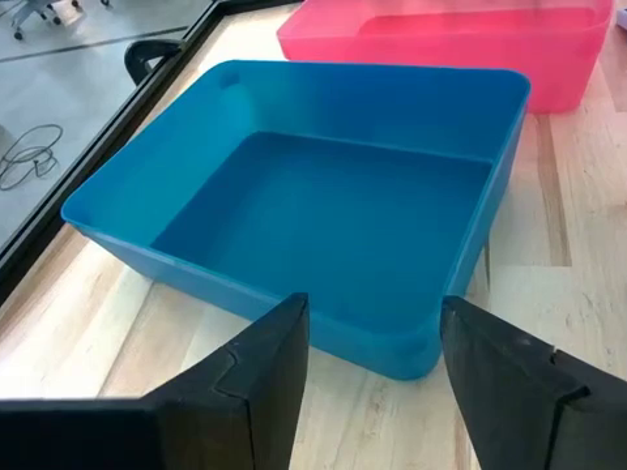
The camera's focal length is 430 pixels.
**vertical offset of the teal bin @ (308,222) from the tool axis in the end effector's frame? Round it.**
Down by 4 centimetres

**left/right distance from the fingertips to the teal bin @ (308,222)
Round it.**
Left by 3 centimetres

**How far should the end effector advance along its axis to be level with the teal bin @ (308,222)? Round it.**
19 centimetres

